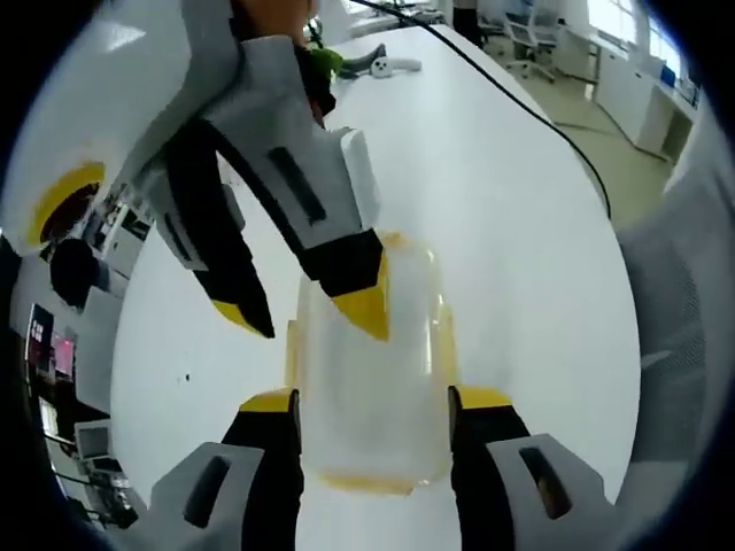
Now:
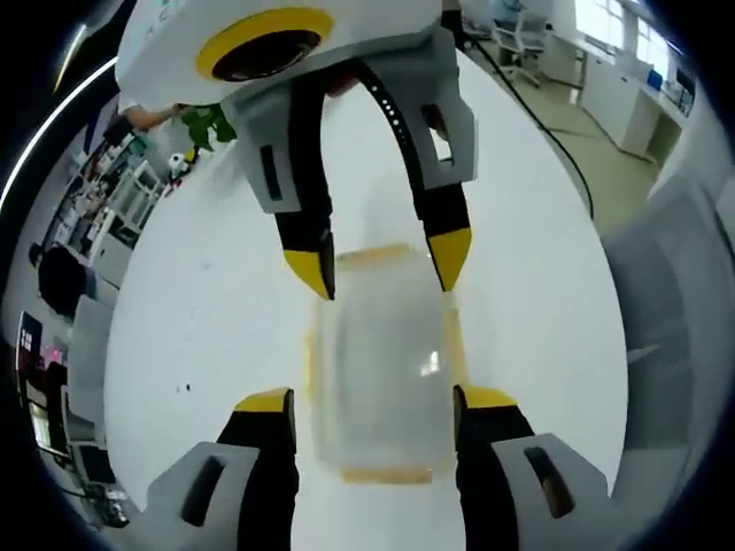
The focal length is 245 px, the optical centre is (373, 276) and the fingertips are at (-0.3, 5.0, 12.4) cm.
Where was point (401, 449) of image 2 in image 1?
[391, 451]
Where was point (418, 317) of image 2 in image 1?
[413, 314]
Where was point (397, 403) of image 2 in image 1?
[388, 403]
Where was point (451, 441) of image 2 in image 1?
[446, 441]
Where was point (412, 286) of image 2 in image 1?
[406, 281]
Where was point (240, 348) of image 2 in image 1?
[239, 340]
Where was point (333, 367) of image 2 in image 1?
[325, 365]
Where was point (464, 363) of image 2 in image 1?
[459, 363]
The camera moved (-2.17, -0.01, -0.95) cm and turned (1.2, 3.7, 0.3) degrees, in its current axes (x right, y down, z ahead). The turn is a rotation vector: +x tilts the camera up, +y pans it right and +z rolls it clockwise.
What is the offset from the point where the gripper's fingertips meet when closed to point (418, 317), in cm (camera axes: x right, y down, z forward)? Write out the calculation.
Match in image 1: (413, 314)
Lens distortion: small
With the camera's turn undone = (413, 314) rotated by (-1.2, -3.7, -0.3) degrees = (397, 319)
Shift in x = 397 - 418 = -21 px
Pixels from centre = 397 - 373 = 24 px
Depth = (focal length · move right - pixels from centre · move ahead) / shift = (245 · (-2.17) - 24 · (-0.95)) / (-21) = (-531.65 - (-22.8)) / (-21) = -508.85 / (-21) = 24.2 cm
Right of the camera ≈ 4.5 cm
Down from the camera ≈ 4.2 cm
From the fingertips = (right, down, depth) - fingertips = (4.5, 4.2, 24.2) - (-0.3, 5.0, 12.4) = (4.8, -0.8, 11.8) cm
Would the fingertips close on that exact spot? no
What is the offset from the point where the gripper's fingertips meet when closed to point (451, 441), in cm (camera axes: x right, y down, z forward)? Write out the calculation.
Match in image 1: (446, 441)
Lens distortion: too large to triangulate
Depth by eye ≈ 17.9 cm
Right of the camera ≈ 7.2 cm
Down from the camera ≈ 15.3 cm
From the fingertips = (right, down, depth) - fingertips = (7.2, 15.3, 17.9) - (-0.3, 5.0, 12.4) = (7.5, 10.3, 5.5) cm
Would the fingertips close on that exact spot? no
